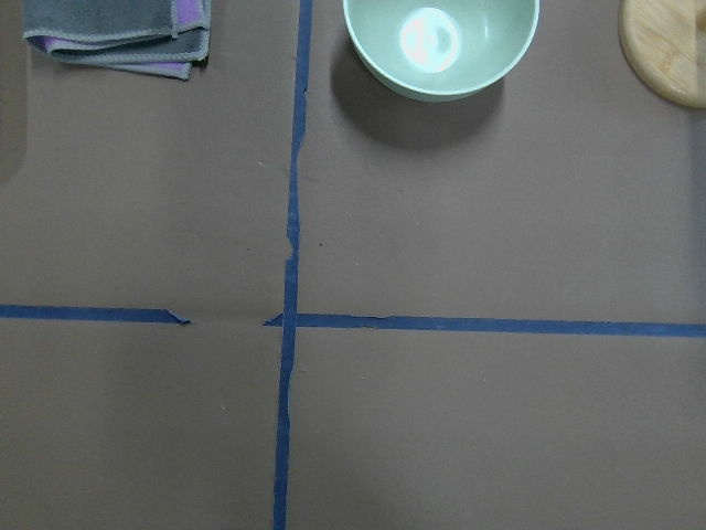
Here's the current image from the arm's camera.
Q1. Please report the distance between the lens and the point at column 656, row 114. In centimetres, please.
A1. Around 40.1 centimetres.

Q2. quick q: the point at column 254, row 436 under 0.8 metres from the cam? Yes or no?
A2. Yes.

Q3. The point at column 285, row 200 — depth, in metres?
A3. Around 0.387 metres.

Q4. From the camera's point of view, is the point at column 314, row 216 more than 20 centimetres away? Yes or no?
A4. Yes.

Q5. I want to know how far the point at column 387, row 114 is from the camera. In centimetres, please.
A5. Around 39.5 centimetres.

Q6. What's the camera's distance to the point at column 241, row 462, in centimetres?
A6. Around 37.1 centimetres.

